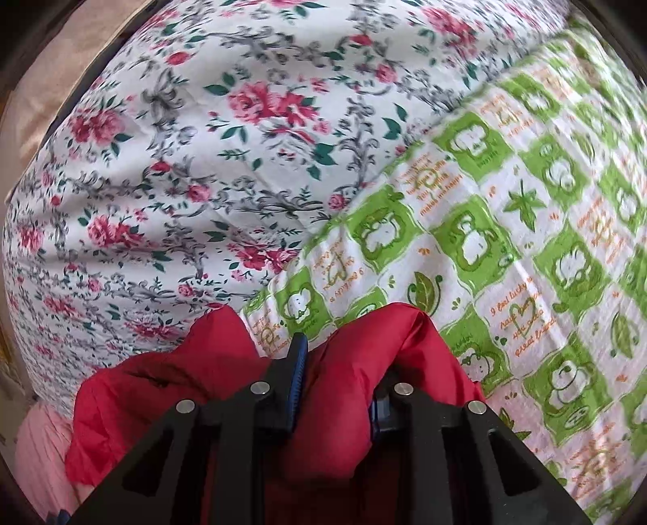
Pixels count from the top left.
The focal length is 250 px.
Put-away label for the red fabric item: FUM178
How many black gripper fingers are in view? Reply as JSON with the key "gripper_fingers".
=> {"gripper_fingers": 2}
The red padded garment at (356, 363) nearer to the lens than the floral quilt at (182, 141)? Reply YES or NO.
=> YES.
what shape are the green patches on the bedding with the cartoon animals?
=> roughly square
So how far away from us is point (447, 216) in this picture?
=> 12.6 cm.
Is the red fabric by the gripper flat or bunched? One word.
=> Bunched
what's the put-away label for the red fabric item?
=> FUM178
